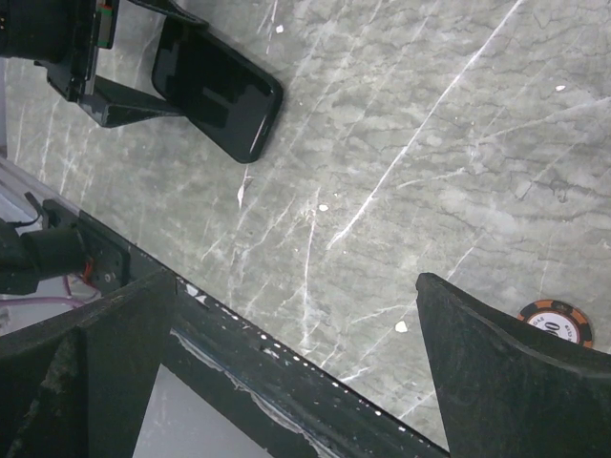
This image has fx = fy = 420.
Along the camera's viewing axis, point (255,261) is 38 cm out.
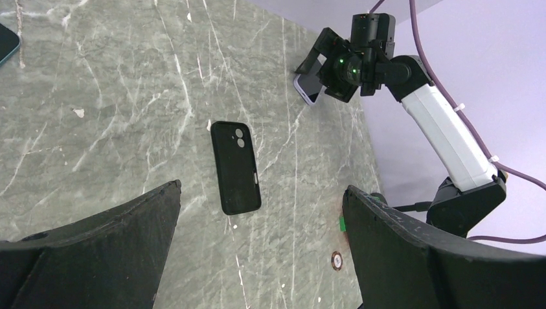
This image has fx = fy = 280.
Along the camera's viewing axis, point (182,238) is 37 cm out.
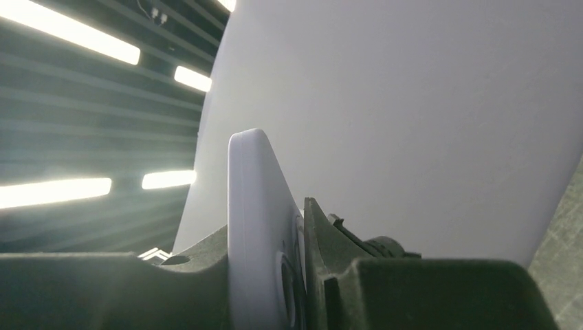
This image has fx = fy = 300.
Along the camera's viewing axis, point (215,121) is 88 cm out.
